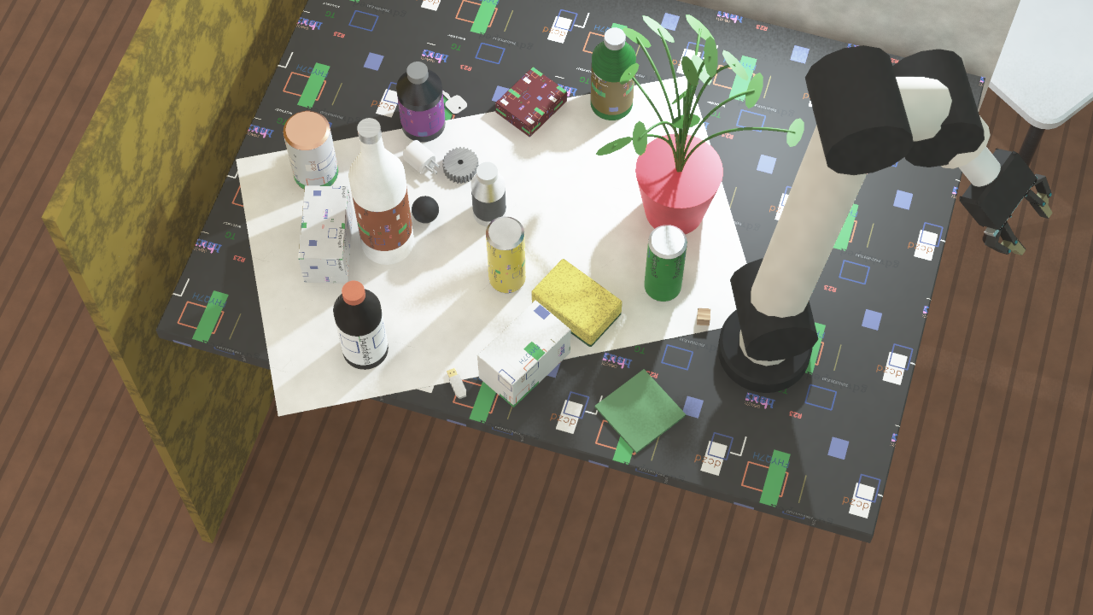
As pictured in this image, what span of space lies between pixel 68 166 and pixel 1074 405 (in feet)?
6.67

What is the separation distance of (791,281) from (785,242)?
77 millimetres

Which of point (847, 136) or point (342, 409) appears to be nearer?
point (847, 136)

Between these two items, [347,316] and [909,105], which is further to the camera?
[347,316]

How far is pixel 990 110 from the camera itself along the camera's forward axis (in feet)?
12.52

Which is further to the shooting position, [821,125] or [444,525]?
[444,525]

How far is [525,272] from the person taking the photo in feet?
8.46

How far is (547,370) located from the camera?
8.257 feet

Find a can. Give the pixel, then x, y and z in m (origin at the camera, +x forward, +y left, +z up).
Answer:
(311, 149), at (2.562, 0.331, 0.222)

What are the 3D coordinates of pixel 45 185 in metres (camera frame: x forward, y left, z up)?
(3.742, 1.029, 0.250)

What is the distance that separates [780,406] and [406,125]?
0.69 meters

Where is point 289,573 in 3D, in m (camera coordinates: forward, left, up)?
(3.358, 0.475, -0.490)

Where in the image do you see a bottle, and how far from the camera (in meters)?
(488, 194), 2.563 meters

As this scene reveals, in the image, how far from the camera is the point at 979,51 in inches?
107.77

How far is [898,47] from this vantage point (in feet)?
9.15

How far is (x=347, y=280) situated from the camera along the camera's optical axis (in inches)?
101.95

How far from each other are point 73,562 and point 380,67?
3.949ft

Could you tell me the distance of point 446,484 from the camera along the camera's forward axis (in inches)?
135.32

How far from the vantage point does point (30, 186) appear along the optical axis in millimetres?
3742
